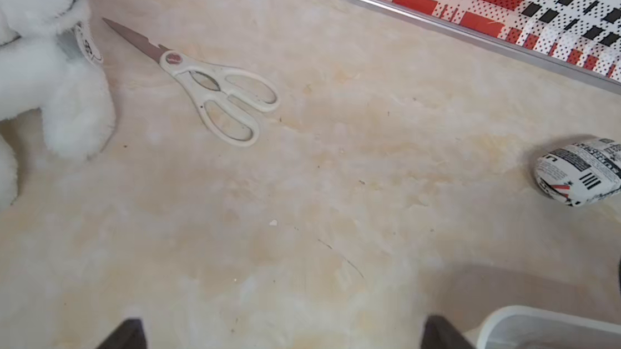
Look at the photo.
Q1. From the camera's view, does the scissors add to the count of things on the gripper's right side?
1: no
2: yes
A1. 1

Q2. Which way should the wrist camera pan, right or left, to bring the scissors to the middle of the image?
1: left
2: right
A2. 1

